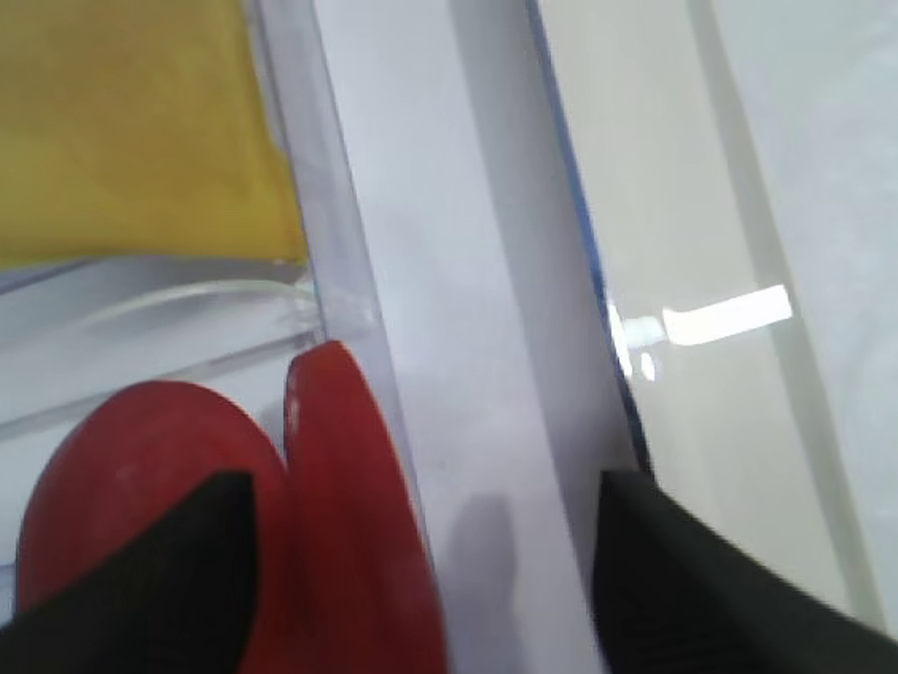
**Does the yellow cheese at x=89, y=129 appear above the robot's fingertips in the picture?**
Yes.

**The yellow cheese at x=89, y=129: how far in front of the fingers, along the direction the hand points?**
About 46 millimeters.

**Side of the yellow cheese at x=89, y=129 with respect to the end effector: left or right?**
Left.

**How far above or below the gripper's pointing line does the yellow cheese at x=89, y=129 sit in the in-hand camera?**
55 millimeters up.

